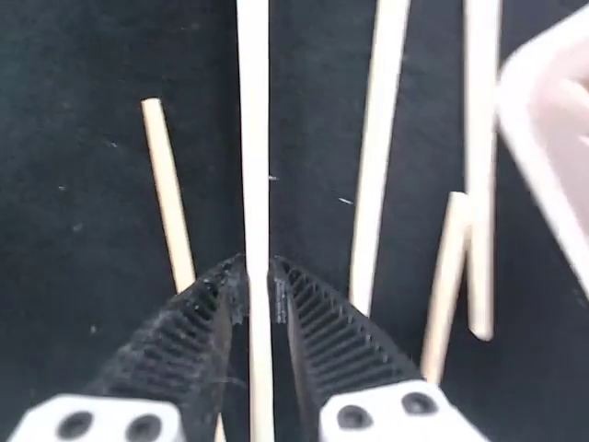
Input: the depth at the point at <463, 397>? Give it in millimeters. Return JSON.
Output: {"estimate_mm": 149}
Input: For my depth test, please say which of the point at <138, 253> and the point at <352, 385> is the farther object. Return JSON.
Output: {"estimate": "point at <138, 253>"}
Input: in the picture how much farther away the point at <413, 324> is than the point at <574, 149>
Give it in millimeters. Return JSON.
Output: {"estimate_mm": 24}
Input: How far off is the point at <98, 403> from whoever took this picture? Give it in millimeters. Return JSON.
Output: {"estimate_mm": 75}
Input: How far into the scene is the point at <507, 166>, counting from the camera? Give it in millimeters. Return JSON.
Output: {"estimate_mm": 141}
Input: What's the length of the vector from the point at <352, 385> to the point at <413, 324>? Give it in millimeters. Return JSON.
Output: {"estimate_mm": 67}
